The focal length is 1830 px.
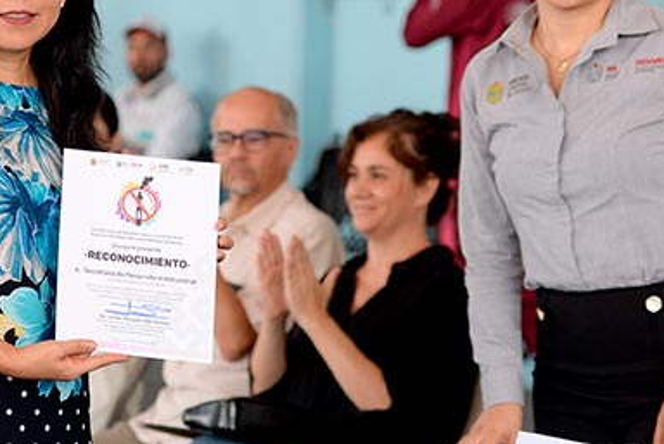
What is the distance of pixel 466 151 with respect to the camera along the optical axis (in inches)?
116

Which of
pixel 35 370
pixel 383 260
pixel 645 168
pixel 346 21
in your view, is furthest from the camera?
pixel 346 21

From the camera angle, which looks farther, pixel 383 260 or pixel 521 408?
pixel 383 260

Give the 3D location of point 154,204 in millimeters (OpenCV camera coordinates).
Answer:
(-220, -21, 2268)

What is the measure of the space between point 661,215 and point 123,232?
873 millimetres

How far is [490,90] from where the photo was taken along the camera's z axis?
113 inches

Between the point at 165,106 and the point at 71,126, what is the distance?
6.47 m

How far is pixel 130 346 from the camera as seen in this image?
2.26 meters

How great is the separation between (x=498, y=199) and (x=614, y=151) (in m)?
0.26

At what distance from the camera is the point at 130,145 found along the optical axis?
890 centimetres

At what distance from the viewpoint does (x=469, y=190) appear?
294 centimetres

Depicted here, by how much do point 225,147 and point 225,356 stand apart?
0.57 meters

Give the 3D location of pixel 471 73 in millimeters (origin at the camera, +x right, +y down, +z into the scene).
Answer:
(221, -236, 2918)

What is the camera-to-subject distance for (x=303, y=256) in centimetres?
353

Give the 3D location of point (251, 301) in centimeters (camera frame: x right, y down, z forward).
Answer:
(-18, 18, 409)

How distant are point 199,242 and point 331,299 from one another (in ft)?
4.97

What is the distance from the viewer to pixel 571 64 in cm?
278

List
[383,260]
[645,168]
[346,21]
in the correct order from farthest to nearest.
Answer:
[346,21] > [383,260] > [645,168]

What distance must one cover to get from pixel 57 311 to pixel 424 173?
5.24 feet

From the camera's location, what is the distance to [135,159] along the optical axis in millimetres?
2275

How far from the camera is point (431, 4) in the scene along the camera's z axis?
657cm

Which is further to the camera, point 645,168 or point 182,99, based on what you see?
point 182,99

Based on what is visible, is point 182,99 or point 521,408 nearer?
point 521,408
